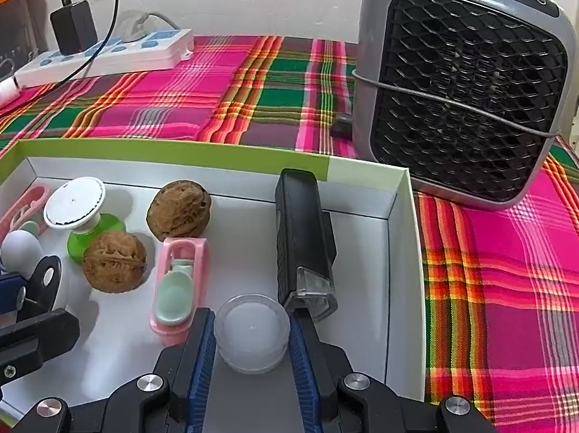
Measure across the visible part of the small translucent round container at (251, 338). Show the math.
True size ≈ 3.0 cm
Edges: (248, 293), (256, 375)
Apparent size = √((256 - 248)² + (375 - 293)²) = 82 px
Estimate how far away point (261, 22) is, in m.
0.423
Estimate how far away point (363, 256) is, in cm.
15.2
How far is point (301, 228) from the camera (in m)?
0.131
